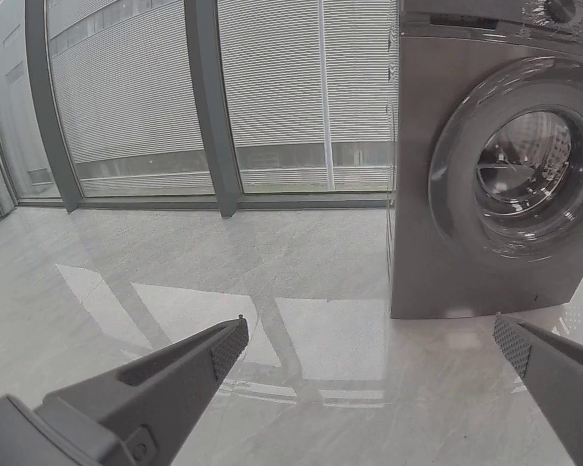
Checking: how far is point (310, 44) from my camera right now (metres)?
0.974
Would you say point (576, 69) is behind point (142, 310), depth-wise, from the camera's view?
No
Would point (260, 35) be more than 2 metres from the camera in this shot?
No
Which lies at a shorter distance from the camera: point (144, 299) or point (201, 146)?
point (144, 299)
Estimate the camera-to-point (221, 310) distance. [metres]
0.888
